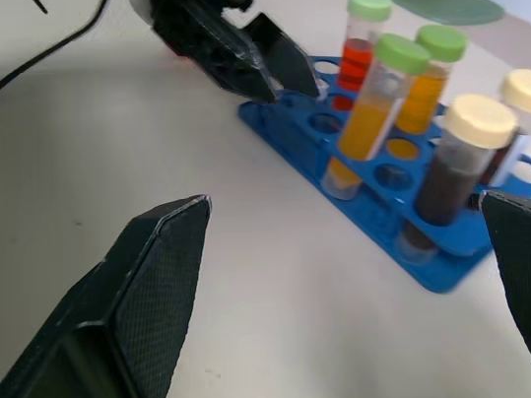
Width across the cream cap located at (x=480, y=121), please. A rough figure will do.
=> 34 mm.
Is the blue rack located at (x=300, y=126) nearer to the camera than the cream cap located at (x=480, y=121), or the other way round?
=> The cream cap.
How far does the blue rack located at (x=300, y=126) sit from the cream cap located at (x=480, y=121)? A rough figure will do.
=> 130 mm.
